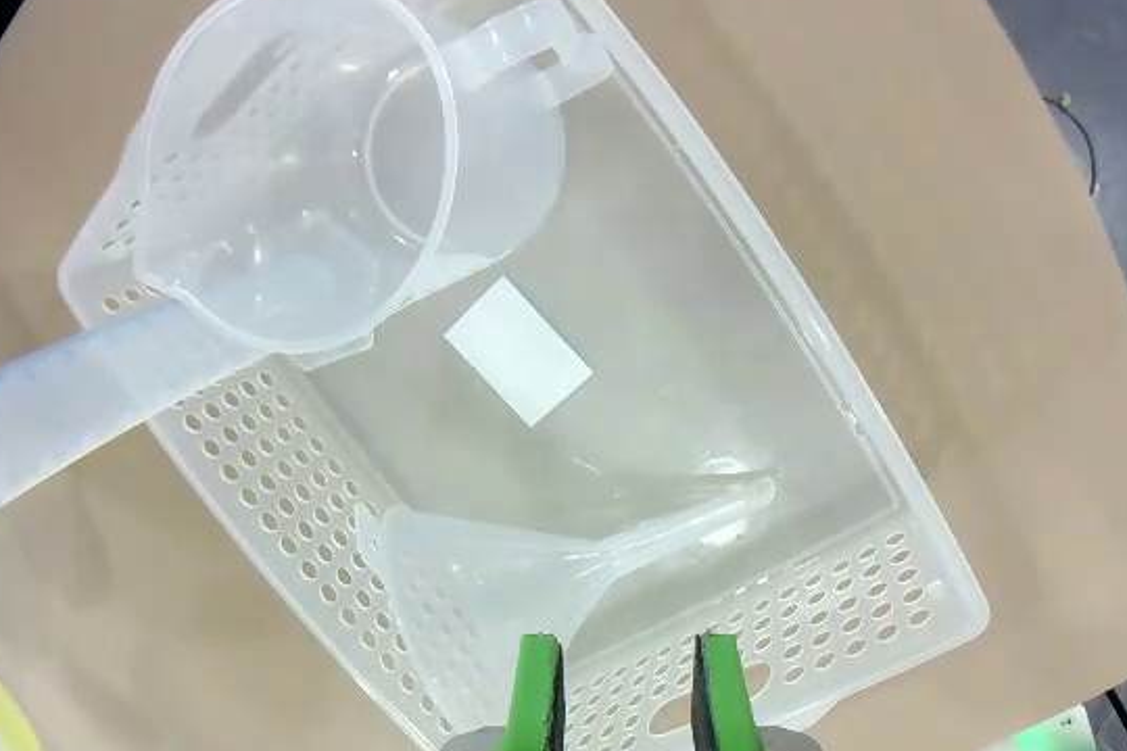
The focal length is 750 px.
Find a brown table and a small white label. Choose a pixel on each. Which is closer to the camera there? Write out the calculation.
Brown table: pixel (1021, 280), depth ≈ 24.0 cm
Small white label: pixel (516, 355), depth ≈ 29.0 cm
Compare the depths: 24.0 < 29.0
Answer: brown table
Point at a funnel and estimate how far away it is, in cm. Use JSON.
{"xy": [531, 562], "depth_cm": 32.0}
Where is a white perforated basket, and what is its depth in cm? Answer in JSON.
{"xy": [833, 585], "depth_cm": 27.7}
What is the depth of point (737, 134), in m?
0.24
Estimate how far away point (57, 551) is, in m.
0.40
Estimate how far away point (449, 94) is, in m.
0.14
